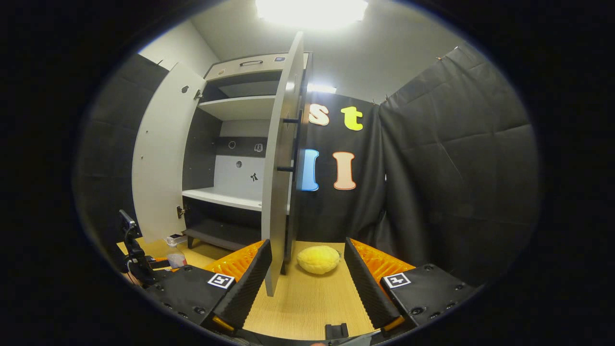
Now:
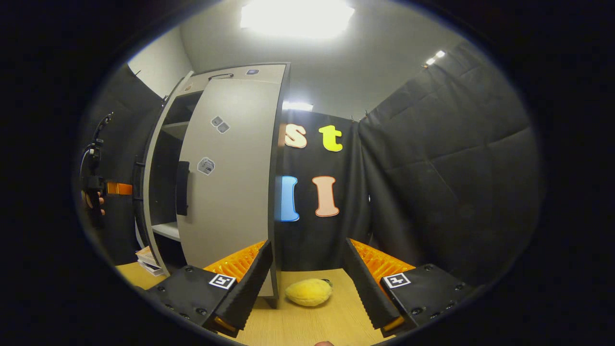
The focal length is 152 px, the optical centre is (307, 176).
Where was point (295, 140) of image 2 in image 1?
[318, 118]
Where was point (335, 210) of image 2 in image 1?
[352, 185]
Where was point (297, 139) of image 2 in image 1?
[320, 117]
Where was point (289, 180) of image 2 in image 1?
[312, 153]
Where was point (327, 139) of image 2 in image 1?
[348, 118]
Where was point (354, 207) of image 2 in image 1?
[371, 182]
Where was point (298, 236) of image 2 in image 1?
[316, 205]
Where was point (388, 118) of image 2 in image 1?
[406, 102]
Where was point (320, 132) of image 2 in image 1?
[342, 112]
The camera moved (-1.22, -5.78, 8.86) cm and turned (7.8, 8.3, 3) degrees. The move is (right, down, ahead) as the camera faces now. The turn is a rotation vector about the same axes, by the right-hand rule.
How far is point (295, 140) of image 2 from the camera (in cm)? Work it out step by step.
In image 1: (318, 118)
Lens distortion: too large to triangulate
Depth ≈ 101.1 cm
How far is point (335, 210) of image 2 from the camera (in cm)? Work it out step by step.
In image 1: (352, 185)
Lens distortion: too large to triangulate
Depth ≈ 99.3 cm
